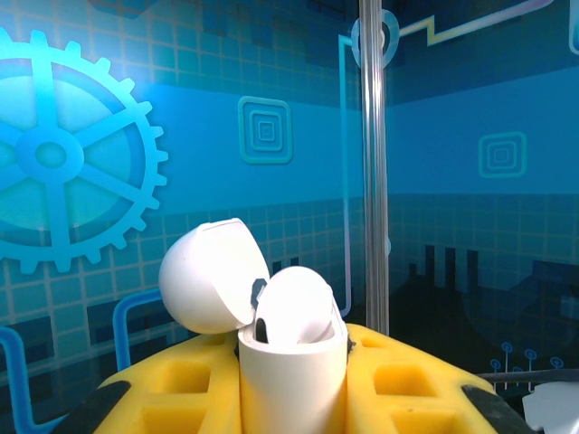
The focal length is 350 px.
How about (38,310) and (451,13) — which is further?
(451,13)

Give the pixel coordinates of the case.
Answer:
(291, 371)

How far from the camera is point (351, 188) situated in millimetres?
776

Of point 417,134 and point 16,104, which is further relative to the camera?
point 417,134

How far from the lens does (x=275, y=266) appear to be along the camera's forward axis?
653 millimetres

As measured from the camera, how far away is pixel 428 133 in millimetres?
702

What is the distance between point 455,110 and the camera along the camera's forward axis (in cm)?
65.5

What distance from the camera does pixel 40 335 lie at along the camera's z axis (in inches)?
16.86

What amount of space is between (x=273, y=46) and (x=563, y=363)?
0.724 meters

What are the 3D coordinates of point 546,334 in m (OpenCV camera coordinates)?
(0.427, 0.197, 0.578)

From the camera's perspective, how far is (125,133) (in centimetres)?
48.2

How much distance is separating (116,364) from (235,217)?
27.7 cm

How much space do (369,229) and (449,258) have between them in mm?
180

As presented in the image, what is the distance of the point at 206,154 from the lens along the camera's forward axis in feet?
1.836

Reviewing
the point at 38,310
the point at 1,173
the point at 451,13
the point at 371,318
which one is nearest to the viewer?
the point at 1,173

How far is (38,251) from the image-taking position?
425mm

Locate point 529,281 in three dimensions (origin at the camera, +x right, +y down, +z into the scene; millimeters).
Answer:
(406, 110, 590)

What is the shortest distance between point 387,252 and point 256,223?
1.109 feet
